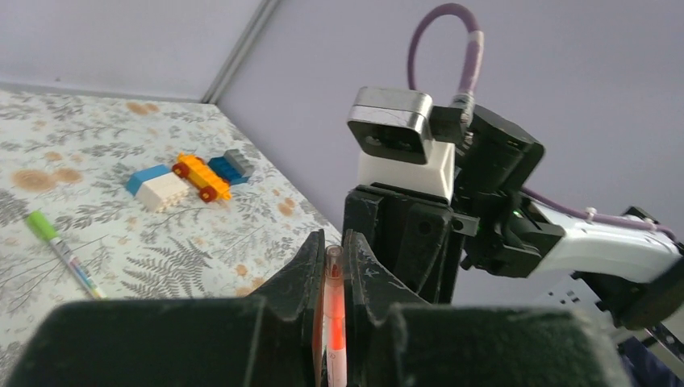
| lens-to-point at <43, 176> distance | 44.5 cm |
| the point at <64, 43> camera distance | 55.0 cm |
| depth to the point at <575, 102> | 66.6 cm |
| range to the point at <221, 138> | 81.3 cm |
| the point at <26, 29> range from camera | 49.8 cm |
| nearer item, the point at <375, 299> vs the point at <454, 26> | the point at <375, 299> |
